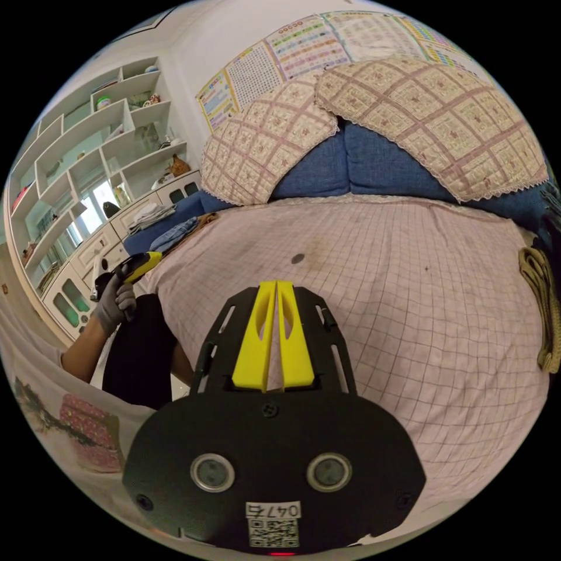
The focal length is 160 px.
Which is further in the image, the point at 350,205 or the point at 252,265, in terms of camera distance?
the point at 350,205

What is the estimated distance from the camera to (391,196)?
0.376 m

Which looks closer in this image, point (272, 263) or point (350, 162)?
point (272, 263)

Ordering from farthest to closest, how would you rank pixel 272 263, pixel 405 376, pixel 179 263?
1. pixel 179 263
2. pixel 272 263
3. pixel 405 376

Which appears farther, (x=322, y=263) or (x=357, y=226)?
(x=357, y=226)

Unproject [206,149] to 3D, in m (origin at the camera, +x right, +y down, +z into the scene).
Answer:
(-0.474, -0.845, 0.750)

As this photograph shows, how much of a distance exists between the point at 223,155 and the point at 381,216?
2.696ft

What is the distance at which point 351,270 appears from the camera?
0.220 meters

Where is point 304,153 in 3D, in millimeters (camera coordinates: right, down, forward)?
(75, -435, 442)

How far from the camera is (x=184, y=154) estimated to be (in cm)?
108.9

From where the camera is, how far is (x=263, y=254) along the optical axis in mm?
328

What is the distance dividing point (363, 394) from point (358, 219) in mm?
327

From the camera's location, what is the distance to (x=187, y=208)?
2.951 ft

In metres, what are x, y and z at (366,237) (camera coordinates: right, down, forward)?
(0.151, -0.084, 0.263)

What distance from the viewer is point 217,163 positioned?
0.713m

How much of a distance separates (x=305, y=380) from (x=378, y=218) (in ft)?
1.163

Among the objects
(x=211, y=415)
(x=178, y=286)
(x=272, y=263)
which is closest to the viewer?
(x=211, y=415)

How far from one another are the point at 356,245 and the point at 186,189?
4.944 ft

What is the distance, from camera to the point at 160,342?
0.332 m

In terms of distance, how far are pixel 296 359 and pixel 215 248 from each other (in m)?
0.441

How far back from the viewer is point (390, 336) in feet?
0.448

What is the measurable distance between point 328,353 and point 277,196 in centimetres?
67.3

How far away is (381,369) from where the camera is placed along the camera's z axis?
0.390 feet
